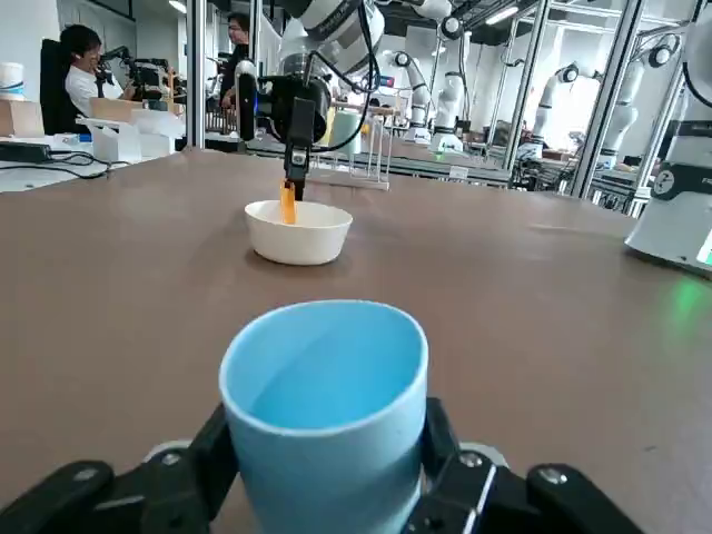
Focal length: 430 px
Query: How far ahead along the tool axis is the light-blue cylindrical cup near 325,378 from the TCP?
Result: 6 mm
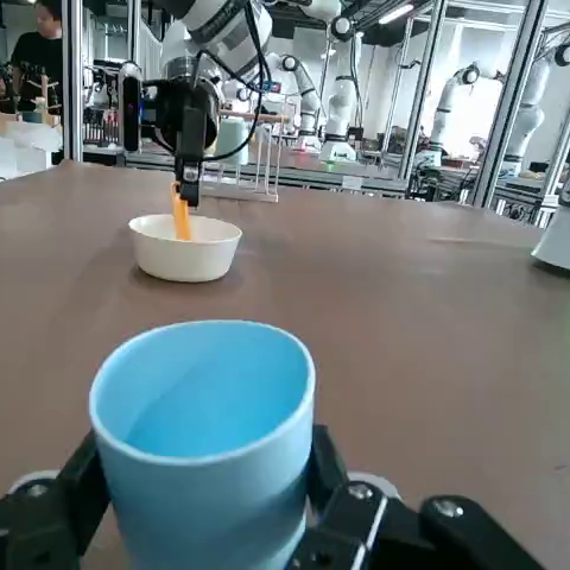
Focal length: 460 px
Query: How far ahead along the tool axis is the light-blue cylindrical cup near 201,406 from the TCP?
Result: 16 mm
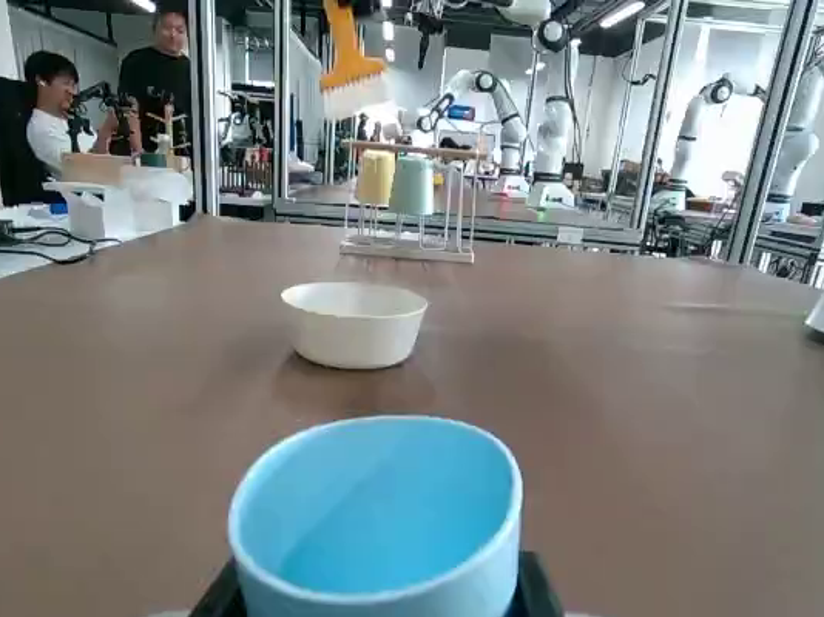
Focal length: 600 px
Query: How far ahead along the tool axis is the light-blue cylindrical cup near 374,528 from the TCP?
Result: 23 mm
